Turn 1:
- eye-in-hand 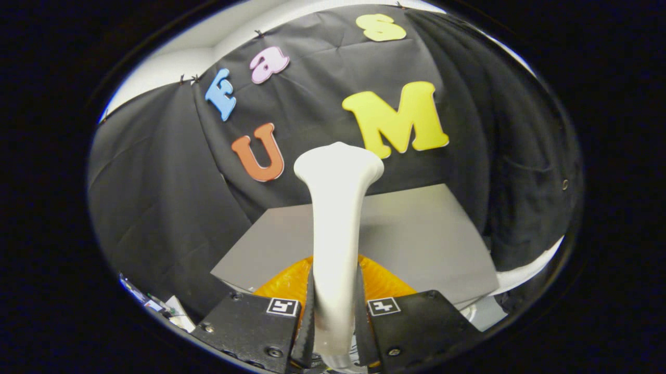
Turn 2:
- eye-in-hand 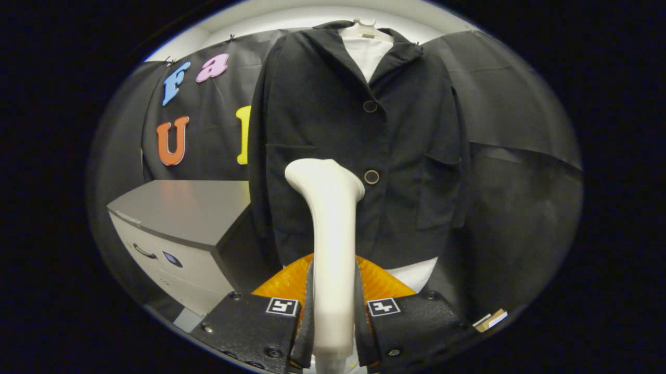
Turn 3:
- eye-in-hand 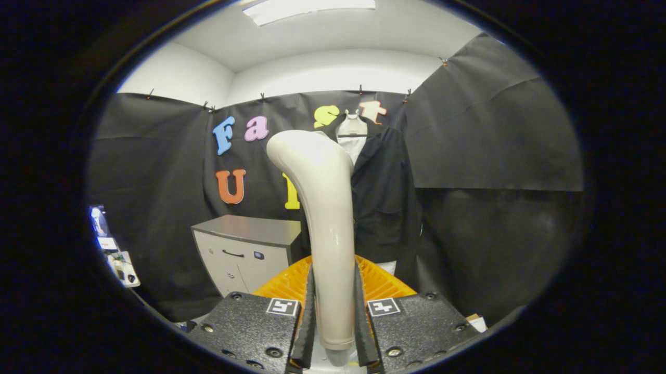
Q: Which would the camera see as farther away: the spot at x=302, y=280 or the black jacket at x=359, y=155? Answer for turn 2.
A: black jacket at x=359, y=155
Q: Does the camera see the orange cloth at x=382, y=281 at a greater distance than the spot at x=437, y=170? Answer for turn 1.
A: no
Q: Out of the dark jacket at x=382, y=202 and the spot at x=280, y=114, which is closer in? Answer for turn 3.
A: dark jacket at x=382, y=202
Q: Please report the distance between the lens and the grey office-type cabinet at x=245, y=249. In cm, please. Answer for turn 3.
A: 53.2
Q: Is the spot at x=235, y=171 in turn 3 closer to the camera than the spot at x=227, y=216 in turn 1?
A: no
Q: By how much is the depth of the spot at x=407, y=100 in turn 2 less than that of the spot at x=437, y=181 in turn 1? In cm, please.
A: 40.4
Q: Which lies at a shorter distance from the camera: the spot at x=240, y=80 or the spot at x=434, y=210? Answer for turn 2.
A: spot at x=434, y=210
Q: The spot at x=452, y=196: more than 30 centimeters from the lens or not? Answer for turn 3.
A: yes
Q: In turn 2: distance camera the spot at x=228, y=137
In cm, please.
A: 59.5
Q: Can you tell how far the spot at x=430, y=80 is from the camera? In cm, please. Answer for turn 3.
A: 65.3
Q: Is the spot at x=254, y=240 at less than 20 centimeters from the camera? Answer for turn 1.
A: no
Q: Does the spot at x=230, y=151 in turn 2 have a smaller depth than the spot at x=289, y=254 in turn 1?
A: no
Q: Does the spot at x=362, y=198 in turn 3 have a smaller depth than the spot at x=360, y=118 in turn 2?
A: no
